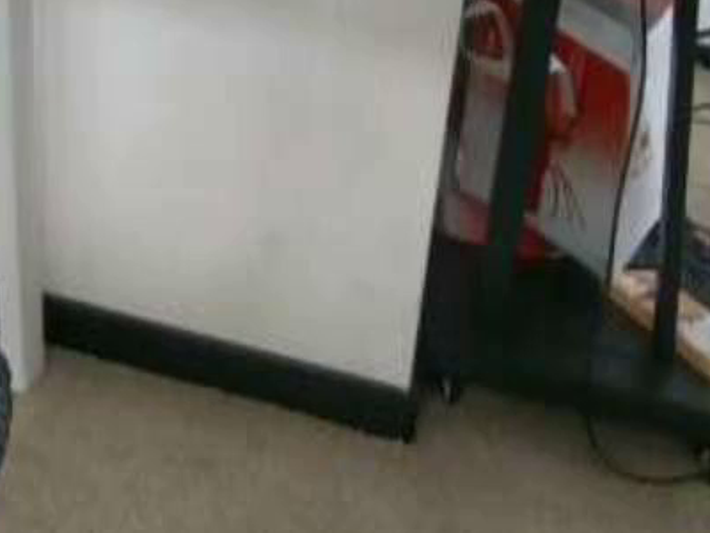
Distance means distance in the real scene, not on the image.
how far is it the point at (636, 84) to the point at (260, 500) 20.9 inches
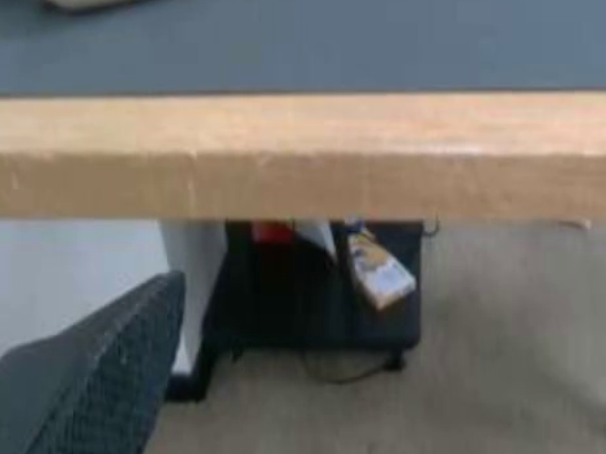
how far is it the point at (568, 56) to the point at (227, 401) 40.3 inches
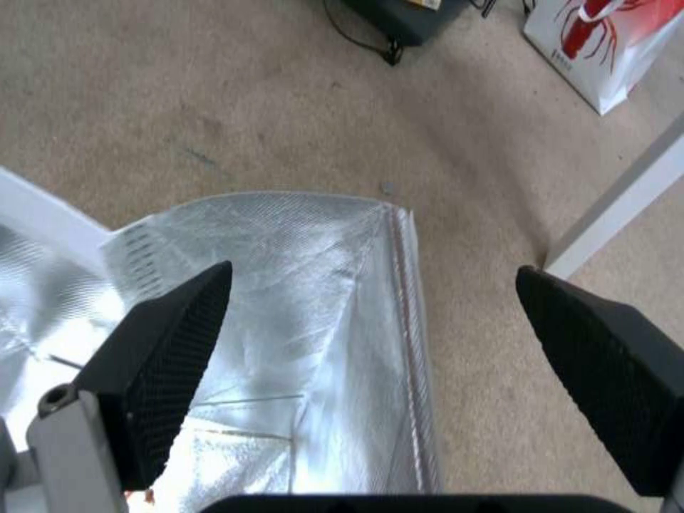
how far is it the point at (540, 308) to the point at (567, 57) 41.6 inches
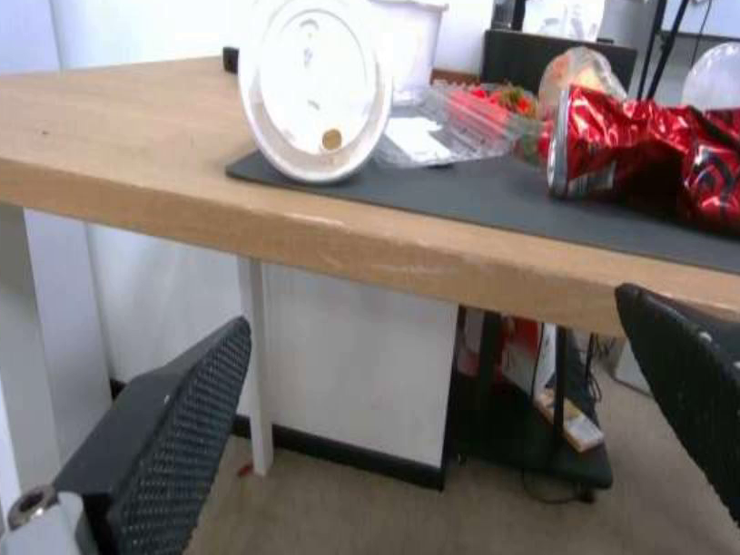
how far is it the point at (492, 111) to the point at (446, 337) 25.3 inches
